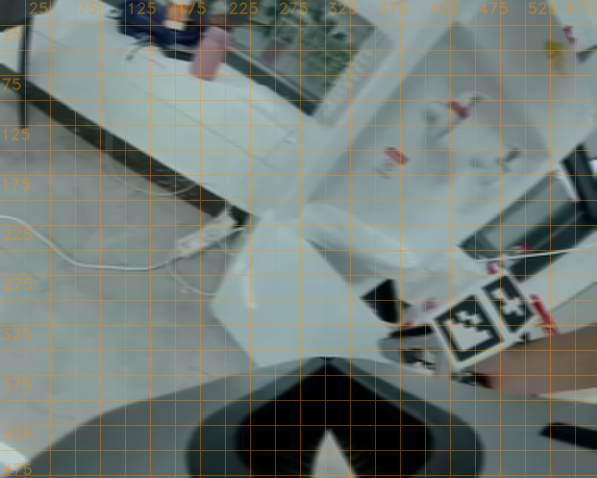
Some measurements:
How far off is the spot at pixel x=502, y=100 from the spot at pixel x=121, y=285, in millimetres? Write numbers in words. Eight hundred twenty-one millimetres.
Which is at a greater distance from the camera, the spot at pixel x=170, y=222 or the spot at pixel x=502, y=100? The spot at pixel x=170, y=222.
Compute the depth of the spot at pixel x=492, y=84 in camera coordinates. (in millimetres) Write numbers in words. One hundred ninety-four millimetres.
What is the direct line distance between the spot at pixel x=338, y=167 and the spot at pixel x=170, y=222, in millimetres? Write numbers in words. Six hundred eighteen millimetres.
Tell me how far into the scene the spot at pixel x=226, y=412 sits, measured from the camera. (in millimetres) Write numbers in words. Fifty-nine millimetres.
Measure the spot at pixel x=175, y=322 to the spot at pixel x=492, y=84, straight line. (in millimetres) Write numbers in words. Seven hundred fifty-six millimetres.
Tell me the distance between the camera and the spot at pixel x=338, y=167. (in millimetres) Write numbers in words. Three hundred twenty-eight millimetres.
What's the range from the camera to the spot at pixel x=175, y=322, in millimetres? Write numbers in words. Five hundred seventy-six millimetres.
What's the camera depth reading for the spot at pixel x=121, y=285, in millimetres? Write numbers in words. Five hundred fifty-seven millimetres.
